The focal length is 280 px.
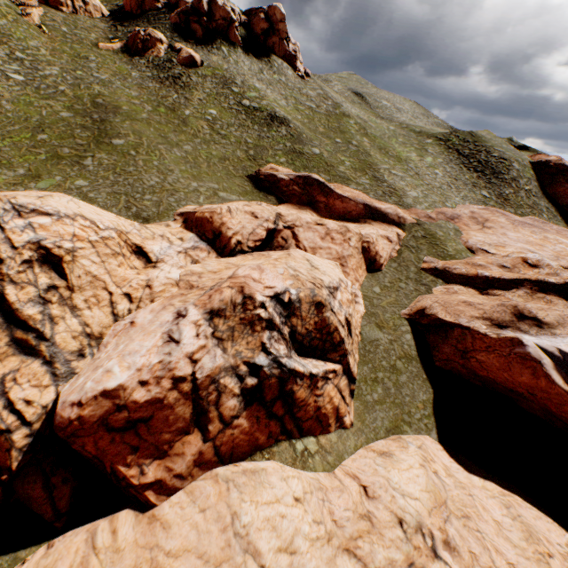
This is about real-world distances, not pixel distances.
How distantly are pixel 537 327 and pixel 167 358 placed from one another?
902 inches

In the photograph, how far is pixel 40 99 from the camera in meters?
29.8

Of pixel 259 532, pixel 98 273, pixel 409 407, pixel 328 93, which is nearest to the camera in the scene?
pixel 259 532

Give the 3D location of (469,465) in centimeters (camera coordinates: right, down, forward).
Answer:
(1074, 1053, 1648)

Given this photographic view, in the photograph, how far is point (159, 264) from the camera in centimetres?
1888

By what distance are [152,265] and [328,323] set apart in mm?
12190

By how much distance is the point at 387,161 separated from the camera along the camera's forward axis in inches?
1645

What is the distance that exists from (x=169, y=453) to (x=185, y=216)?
17575 millimetres

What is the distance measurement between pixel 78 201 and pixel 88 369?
10778mm

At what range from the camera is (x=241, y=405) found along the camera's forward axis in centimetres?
1304

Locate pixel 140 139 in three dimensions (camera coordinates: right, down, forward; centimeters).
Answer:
(-1469, -1478, 2911)

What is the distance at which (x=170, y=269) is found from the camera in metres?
19.0

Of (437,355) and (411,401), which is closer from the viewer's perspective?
(411,401)

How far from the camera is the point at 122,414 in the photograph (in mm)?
11508

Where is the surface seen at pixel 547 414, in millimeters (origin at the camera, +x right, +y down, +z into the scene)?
(17503, 8648, 18891)

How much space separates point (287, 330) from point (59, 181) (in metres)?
23.1

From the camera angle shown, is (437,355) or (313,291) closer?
(313,291)

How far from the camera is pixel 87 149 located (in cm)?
2664

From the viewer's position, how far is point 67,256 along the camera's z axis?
14648 millimetres

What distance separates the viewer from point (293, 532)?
37.7ft

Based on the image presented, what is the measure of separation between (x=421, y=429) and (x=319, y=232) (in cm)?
1641

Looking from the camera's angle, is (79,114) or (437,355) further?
(79,114)

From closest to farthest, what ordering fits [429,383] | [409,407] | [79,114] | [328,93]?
[409,407]
[429,383]
[79,114]
[328,93]
